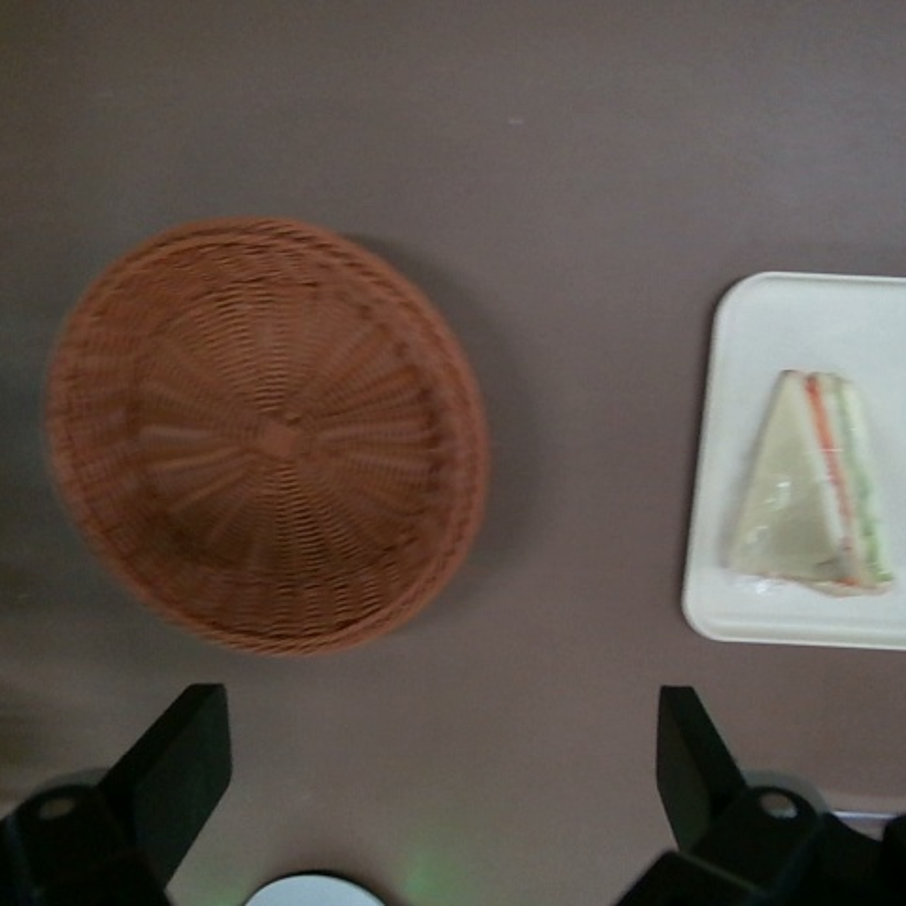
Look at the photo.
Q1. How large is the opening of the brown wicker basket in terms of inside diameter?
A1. 27.5 cm

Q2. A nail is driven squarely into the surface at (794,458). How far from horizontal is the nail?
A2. 85°

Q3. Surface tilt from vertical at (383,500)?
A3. 89°

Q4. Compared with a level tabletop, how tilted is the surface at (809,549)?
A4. 73°

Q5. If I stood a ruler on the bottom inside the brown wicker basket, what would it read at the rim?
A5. 4.3 cm

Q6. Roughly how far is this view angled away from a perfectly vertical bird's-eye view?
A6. 17°

